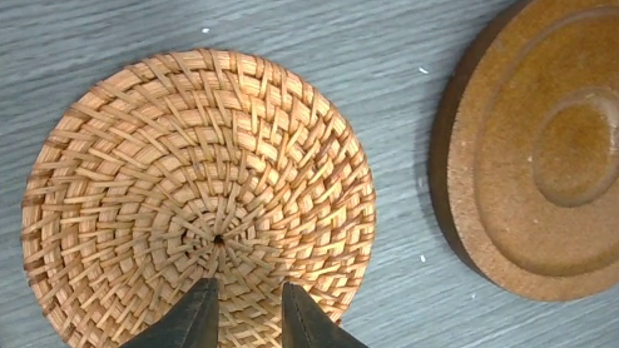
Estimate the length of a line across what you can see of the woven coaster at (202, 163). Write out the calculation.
True span: about 10.4 cm
Opposite edges: (28, 177), (370, 251)
Span in the image = sqrt((370 - 28)^2 + (251 - 177)^2) = 350 px
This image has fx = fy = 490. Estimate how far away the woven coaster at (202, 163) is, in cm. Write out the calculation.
Depth = focal length * true span / span in the image = 490 * 10.4 / 350 = 14.6 cm
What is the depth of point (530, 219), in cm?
16.9
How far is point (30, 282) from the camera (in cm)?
13.7
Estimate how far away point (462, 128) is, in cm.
15.2
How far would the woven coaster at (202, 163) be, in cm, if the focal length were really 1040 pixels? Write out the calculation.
Depth = focal length * true span / span in the image = 1040 * 10.4 / 350 = 30.9 cm
